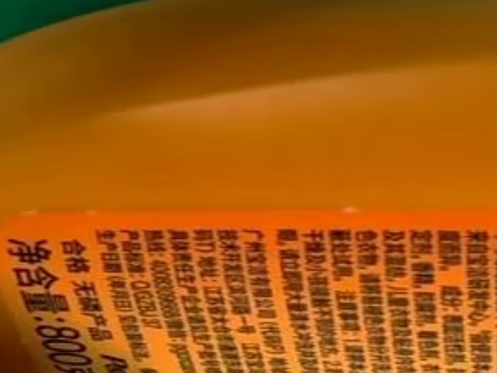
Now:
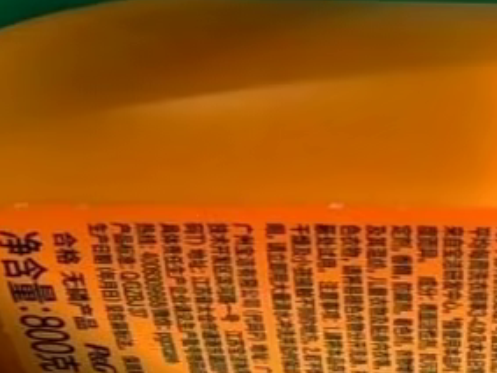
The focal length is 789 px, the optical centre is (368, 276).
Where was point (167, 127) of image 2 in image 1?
moved
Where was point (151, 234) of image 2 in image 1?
moved
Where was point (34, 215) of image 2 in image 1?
moved
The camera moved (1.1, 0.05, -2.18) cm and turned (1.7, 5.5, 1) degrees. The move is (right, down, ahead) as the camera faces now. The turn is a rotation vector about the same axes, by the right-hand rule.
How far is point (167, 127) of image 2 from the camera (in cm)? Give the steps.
In image 1: it moved, so can't triangulate
Estimated depth ≈ 9.5 cm
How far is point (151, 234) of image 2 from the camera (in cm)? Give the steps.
In image 1: it moved, so can't triangulate
Estimated depth ≈ 9.7 cm
